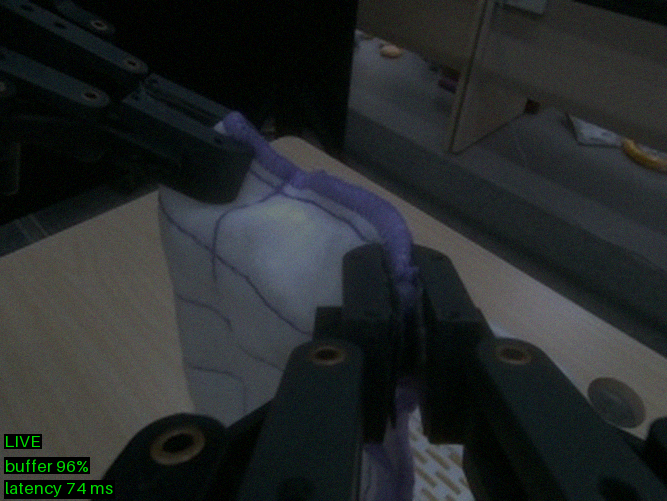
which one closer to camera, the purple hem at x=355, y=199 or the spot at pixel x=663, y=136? the purple hem at x=355, y=199
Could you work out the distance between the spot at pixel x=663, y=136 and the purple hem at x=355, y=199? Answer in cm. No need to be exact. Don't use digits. one hundred fifty-five centimetres
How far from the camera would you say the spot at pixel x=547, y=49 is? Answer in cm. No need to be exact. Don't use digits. one hundred forty-three centimetres
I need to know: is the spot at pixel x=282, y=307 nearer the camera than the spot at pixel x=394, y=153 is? yes
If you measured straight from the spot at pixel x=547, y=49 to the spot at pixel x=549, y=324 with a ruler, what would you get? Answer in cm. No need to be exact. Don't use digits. one hundred thirty centimetres
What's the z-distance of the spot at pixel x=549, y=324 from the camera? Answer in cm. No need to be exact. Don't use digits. forty-six centimetres
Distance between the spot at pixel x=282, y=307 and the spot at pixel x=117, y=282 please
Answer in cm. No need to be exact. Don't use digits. forty-one centimetres
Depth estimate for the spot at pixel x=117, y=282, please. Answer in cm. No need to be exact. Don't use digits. forty-eight centimetres
